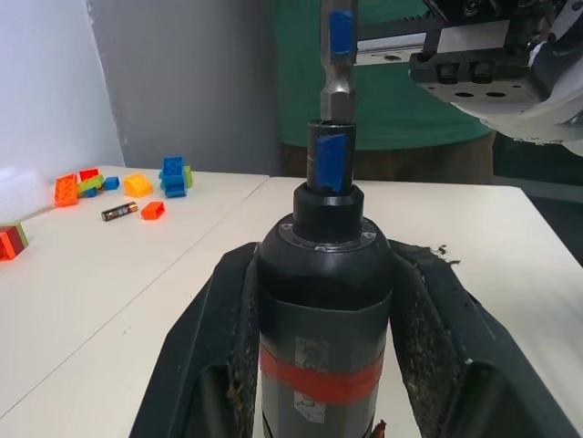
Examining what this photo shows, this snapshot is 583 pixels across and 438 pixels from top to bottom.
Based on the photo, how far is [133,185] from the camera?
0.577 metres

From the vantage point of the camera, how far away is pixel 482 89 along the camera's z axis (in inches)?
5.55

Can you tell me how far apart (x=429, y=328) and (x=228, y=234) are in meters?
0.387

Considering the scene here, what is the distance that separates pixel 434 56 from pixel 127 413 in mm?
249

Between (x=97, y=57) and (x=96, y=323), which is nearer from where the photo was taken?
(x=96, y=323)

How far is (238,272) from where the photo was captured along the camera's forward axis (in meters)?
0.078

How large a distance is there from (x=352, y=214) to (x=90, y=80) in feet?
2.863

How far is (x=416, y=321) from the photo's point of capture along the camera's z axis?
7.3cm

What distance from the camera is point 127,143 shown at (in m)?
0.862

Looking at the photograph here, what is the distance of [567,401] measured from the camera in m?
0.214

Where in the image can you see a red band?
[321, 381]

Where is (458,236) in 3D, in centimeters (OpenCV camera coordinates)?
(19.0, 1.5, 41.2)

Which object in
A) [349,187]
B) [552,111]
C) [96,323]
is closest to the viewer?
[349,187]

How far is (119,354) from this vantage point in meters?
0.265

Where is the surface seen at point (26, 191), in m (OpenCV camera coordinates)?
(-0.384, -0.048, 0.522)

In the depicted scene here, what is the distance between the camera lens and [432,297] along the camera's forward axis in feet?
0.224

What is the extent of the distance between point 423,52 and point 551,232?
379 mm

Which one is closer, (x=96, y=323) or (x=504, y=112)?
(x=504, y=112)
